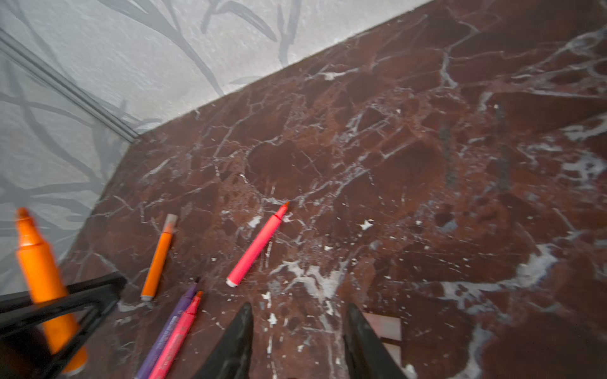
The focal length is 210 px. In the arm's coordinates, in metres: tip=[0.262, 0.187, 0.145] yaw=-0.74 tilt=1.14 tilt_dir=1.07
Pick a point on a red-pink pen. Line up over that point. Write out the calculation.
Red-pink pen: at (175, 340)
Spot straight below the gripper: (360, 332)
Offset right in the image ≈ -0.220 m
Offset up in the image ≈ -0.003 m
Image right, in the arm's axes = (cos(yaw), sin(yaw)) = (cos(-0.74), sin(-0.74)) = (0.738, -0.674)
Image up, in the arm's axes = (-sin(yaw), cos(yaw)) = (0.674, 0.738)
Move = offset right × image right + offset up × image up = -0.220 × (0.738, -0.674) + (-0.003) × (0.674, 0.738) = (-0.164, 0.146) m
Target = tip + move = (0.262, 0.187) + (-0.164, 0.146) = (0.098, 0.333) m
Distance to move = √((-0.164)² + 0.146²) = 0.220 m
Lined up to begin with (within 0.02 m)? 0.220 ≥ 0.02, so no
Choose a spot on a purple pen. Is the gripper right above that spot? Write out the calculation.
Purple pen: at (154, 353)
Spot straight below the gripper: (360, 332)
Offset right in the image ≈ -0.247 m
Offset up in the image ≈ -0.014 m
Image right, in the arm's axes = (cos(yaw), sin(yaw)) = (cos(-0.74), sin(-0.74)) = (0.738, -0.674)
Image up, in the arm's axes = (-sin(yaw), cos(yaw)) = (0.674, 0.738)
Move = offset right × image right + offset up × image up = -0.247 × (0.738, -0.674) + (-0.014) × (0.674, 0.738) = (-0.192, 0.156) m
Target = tip + move = (0.262, 0.187) + (-0.192, 0.156) = (0.070, 0.343) m
Distance to move = √((-0.192)² + 0.156²) = 0.247 m
Lined up (within 0.02 m)? 0.247 ≥ 0.02, so no
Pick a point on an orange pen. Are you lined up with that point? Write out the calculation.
Orange pen: at (152, 279)
Spot straight below the gripper: (360, 332)
Offset right in the image ≈ -0.300 m
Offset up in the image ≈ 0.072 m
Image right, in the arm's axes = (cos(yaw), sin(yaw)) = (cos(-0.74), sin(-0.74)) = (0.738, -0.674)
Image up, in the arm's axes = (-sin(yaw), cos(yaw)) = (0.674, 0.738)
Move = offset right × image right + offset up × image up = -0.300 × (0.738, -0.674) + 0.072 × (0.674, 0.738) = (-0.173, 0.255) m
Target = tip + move = (0.262, 0.187) + (-0.173, 0.255) = (0.089, 0.442) m
Distance to move = √((-0.173)² + 0.255²) = 0.308 m
Lined up (within 0.02 m)? 0.308 ≥ 0.02, so no
